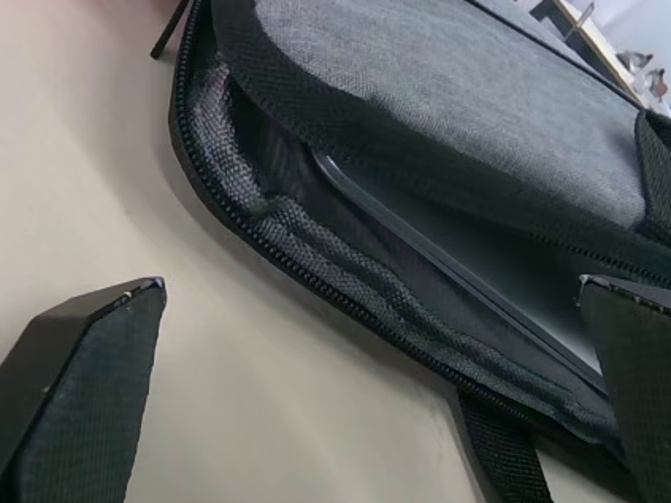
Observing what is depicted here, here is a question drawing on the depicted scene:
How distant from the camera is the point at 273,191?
13.3 cm

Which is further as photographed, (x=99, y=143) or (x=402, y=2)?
(x=402, y=2)

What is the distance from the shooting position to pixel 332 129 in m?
0.121

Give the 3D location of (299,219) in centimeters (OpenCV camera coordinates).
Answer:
(-0.8, -0.7, 13.3)

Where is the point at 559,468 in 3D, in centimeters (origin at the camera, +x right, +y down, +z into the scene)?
(6.1, 6.0, 17.0)

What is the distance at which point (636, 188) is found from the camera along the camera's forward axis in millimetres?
158

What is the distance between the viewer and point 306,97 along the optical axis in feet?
0.399

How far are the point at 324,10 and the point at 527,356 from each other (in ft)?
0.318

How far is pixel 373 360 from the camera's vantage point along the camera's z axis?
14.1 centimetres

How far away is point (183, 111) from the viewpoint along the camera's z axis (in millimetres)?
134

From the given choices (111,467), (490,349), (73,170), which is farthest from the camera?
(490,349)

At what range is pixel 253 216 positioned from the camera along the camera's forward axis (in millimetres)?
131

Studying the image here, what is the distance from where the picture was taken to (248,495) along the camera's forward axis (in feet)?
0.328

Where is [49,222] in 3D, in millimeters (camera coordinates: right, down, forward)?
(-49, -5, 105)

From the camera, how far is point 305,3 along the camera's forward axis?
140 millimetres

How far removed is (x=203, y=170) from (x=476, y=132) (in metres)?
0.059

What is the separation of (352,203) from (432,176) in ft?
0.061

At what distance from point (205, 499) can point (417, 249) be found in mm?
71

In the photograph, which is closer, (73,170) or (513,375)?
(73,170)

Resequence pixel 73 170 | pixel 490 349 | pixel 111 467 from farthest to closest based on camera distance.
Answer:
pixel 490 349 → pixel 73 170 → pixel 111 467

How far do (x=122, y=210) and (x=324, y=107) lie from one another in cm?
4.4

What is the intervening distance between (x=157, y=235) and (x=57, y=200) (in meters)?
0.019
